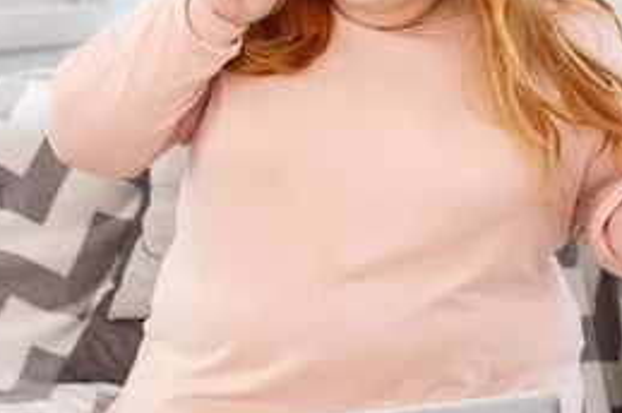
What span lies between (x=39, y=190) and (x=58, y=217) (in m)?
0.04

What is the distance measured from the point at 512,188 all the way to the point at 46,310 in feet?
2.94

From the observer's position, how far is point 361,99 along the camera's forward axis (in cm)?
202

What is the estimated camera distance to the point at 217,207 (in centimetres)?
203

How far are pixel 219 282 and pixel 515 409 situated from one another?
1.79 ft

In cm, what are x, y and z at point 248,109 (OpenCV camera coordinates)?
(-6, -10, 203)

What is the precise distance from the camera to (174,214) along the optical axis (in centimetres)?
262

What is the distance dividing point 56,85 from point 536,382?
0.57m

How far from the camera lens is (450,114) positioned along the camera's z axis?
200 centimetres

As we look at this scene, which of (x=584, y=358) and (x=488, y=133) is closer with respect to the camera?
(x=488, y=133)

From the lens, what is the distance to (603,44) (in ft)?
6.86

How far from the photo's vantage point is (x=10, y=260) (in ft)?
8.72

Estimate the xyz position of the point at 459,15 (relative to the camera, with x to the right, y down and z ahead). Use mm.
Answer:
(150, -193, 2074)

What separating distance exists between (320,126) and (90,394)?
2.33 ft

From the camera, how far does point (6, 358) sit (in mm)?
2608

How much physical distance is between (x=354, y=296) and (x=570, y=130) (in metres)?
0.26

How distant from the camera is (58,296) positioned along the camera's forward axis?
2.67 metres

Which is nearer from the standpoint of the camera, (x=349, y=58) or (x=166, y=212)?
(x=349, y=58)

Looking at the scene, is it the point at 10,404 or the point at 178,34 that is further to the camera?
the point at 10,404

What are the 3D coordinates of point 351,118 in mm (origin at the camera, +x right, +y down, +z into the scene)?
(40, -86, 2010)

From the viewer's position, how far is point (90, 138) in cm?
207
